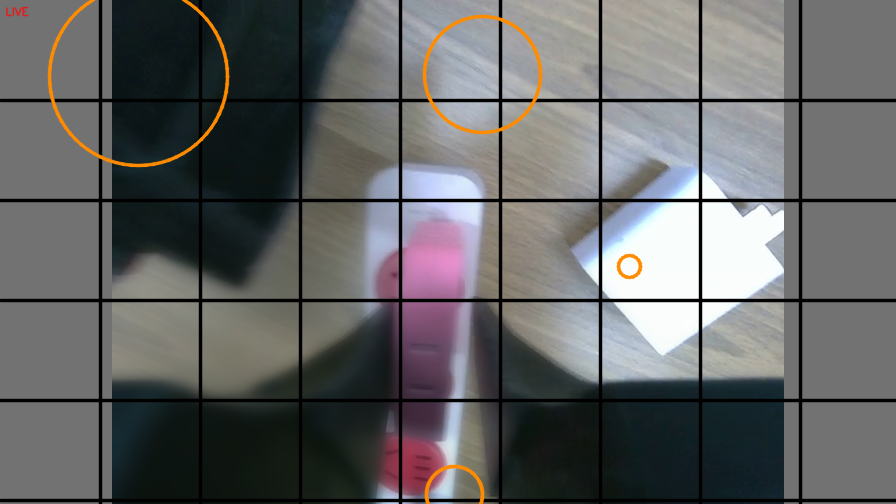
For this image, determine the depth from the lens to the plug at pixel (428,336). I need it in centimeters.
11.1
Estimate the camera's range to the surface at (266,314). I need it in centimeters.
21.4
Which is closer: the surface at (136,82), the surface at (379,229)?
surface at (136,82)
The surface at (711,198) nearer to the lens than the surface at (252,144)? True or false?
false
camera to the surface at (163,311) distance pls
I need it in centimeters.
21.9
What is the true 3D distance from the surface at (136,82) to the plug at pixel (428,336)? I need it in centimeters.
8.0
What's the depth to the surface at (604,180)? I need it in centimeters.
18.1
